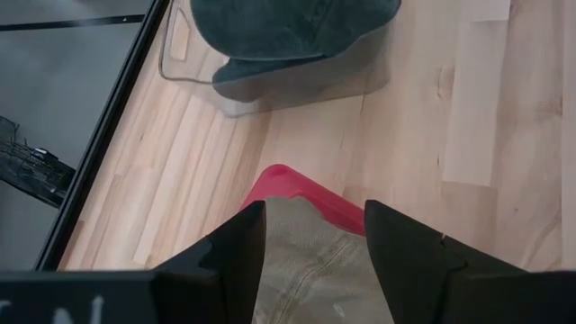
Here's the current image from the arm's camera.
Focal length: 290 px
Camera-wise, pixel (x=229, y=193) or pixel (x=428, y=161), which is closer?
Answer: pixel (x=428, y=161)
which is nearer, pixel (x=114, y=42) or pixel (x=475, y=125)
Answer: pixel (x=475, y=125)
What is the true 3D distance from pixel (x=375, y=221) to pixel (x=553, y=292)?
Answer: 55 millimeters
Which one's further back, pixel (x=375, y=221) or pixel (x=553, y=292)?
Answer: pixel (x=375, y=221)
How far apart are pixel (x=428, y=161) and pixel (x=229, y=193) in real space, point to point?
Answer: 229 millimeters
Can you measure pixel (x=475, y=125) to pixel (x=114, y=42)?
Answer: 2480 millimeters
